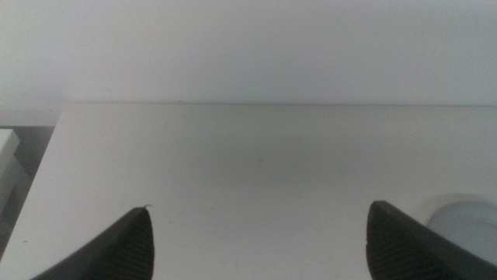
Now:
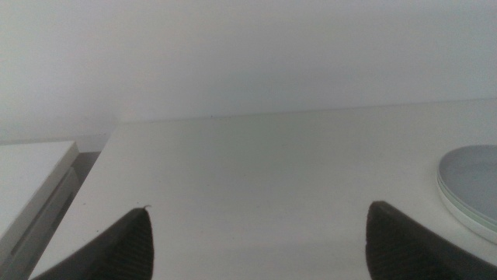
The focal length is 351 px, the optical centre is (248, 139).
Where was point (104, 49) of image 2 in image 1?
[42, 20]
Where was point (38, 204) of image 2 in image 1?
out of view
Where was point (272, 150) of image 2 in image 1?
[244, 164]
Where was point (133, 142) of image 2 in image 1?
[85, 135]
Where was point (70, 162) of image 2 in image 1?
[9, 153]
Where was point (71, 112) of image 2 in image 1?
[6, 85]
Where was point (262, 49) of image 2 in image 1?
[244, 37]
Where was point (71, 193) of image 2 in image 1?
[14, 188]
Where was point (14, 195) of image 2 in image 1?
out of view
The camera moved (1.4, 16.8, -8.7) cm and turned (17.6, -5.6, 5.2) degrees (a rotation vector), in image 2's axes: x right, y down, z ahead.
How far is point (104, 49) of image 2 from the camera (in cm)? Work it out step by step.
In image 1: (42, 20)
Lens distortion: small
Corrected for the turn = (42, 20) rotated by (-17.6, 5.6, -5.2) degrees = (89, 151)
Parallax in y = 151 − 49 = 102 px
Pixels from centre = 151 − 139 = 12 px
Depth = (focal length × move down − pixels from centre × move ahead) / parallax = (351 × 16.8 − 12 × (-8.7)) / 102 = (5896.8 − (-104.4)) / 102 = 6001.2 / 102 = 58.8 cm
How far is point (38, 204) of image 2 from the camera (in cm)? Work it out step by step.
In image 1: out of view, so can't triangulate
Depth ≈ 48.9 cm
